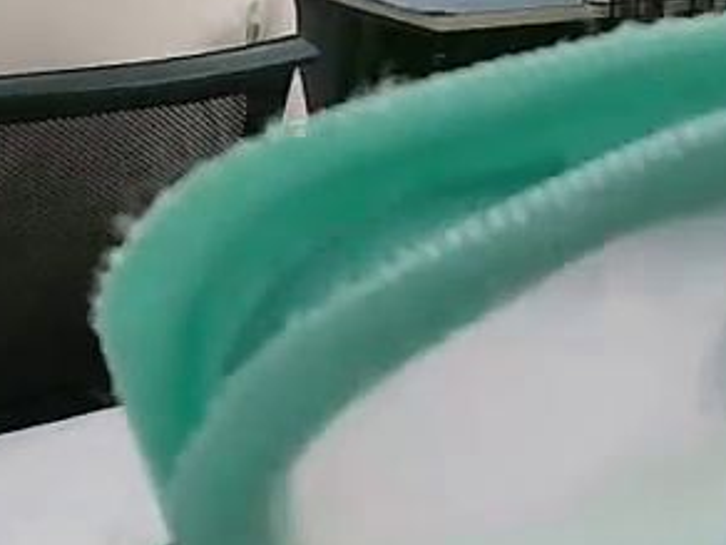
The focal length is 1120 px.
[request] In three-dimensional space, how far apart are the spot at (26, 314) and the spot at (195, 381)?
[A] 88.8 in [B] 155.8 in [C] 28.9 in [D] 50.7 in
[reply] C
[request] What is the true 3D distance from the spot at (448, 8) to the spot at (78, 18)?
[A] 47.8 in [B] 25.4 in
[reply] A
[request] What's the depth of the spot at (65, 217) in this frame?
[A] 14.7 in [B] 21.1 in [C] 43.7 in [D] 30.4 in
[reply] D
